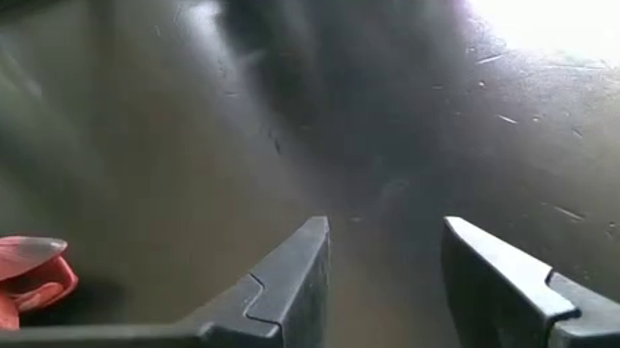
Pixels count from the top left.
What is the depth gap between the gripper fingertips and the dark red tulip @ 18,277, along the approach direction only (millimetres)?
Still 59 mm.
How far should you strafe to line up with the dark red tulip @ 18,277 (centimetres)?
Estimate: 15.3 cm left.
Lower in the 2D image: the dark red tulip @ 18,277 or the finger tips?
In the 2D image, the dark red tulip @ 18,277 appears lower than the finger tips.
